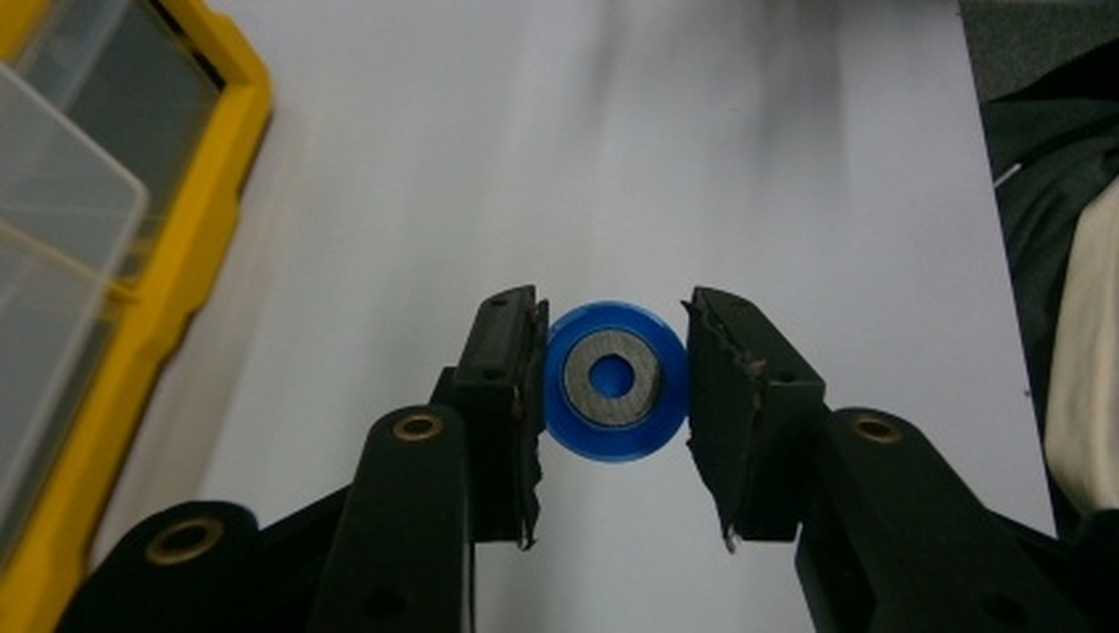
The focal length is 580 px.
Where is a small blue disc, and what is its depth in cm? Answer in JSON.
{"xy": [603, 441], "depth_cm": 8.9}
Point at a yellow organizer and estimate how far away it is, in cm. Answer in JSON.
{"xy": [157, 294], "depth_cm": 24.3}
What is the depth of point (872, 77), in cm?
28.1
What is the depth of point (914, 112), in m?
0.27
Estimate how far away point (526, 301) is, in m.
0.10
